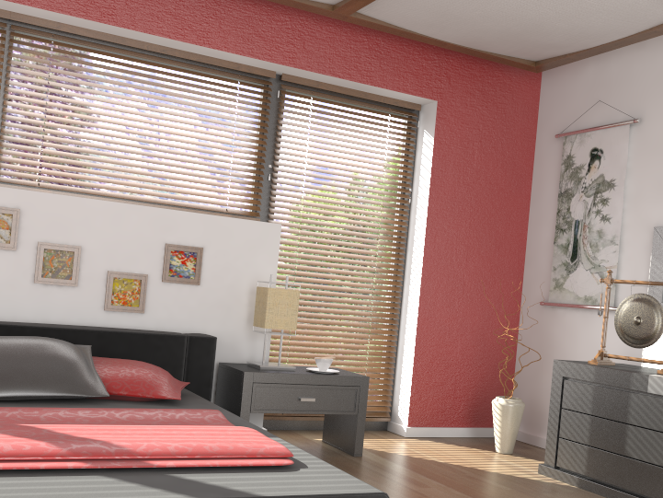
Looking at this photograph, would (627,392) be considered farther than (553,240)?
No

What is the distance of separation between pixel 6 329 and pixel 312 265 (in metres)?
1.86

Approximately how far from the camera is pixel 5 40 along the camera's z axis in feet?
14.0

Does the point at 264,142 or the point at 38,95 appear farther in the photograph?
the point at 264,142

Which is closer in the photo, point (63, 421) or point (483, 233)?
point (63, 421)

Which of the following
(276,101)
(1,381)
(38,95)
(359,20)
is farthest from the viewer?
(276,101)

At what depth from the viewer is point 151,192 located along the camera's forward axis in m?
4.53

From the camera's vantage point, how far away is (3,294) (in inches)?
155

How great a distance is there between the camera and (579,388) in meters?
4.04

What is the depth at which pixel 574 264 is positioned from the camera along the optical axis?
4960mm

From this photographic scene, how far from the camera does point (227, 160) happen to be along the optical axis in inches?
186

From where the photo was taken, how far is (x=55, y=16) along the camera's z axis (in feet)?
13.8

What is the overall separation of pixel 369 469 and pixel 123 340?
4.44 feet

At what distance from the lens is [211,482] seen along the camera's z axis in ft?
7.08

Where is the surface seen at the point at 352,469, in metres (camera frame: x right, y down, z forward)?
(0.10, 1.07, 3.93)

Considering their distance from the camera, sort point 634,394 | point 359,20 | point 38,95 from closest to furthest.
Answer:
1. point 634,394
2. point 38,95
3. point 359,20

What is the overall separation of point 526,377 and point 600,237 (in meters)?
1.07

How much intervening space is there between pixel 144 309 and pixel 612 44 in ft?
9.58

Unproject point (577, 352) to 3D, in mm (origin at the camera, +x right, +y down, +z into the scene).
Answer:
(1492, 623, 4859)

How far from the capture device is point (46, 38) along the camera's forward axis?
4.36 meters

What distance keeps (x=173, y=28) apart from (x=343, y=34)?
1.01m

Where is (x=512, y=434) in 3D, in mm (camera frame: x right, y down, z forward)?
(1059, 1080, 4684)

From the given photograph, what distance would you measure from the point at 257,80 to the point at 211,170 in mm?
601
